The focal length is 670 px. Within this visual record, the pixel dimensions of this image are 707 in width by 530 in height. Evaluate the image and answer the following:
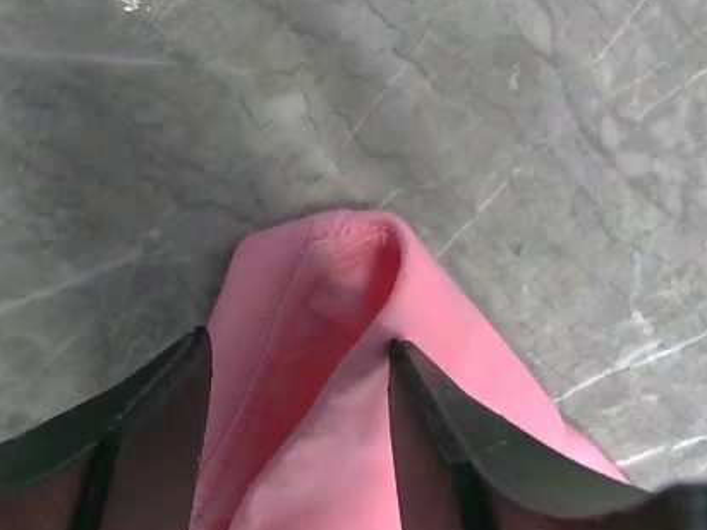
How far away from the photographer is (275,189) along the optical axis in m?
0.150

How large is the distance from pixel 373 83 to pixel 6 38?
0.074 metres

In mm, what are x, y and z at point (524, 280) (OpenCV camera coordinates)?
(48, 4, 191)

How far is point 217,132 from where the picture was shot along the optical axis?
0.460ft

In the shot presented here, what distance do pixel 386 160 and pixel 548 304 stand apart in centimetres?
7.2

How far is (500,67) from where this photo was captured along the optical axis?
162 mm

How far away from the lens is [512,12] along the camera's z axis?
0.158 metres

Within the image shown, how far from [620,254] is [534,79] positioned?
0.065m

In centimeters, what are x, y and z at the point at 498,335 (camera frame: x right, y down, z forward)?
(4.1, 2.0, 19.3)

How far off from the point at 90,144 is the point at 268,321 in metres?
0.055

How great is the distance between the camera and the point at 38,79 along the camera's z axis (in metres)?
0.123

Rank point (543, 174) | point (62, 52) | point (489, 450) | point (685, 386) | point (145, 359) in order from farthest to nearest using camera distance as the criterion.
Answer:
point (685, 386), point (543, 174), point (145, 359), point (62, 52), point (489, 450)

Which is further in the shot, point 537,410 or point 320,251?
point 537,410

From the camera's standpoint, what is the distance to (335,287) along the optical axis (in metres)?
0.156

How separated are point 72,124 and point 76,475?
0.260ft

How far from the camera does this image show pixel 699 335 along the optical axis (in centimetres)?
23.3

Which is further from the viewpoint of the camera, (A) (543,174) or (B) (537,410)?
(B) (537,410)

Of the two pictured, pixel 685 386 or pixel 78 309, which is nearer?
pixel 78 309

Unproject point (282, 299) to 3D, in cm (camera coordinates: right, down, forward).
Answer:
(-1.6, 0.8, 15.4)

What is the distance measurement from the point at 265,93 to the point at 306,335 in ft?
0.183

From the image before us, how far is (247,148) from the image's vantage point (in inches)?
5.67

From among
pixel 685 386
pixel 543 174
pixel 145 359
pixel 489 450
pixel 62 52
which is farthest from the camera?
pixel 685 386

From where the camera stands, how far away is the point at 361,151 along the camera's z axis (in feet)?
0.510
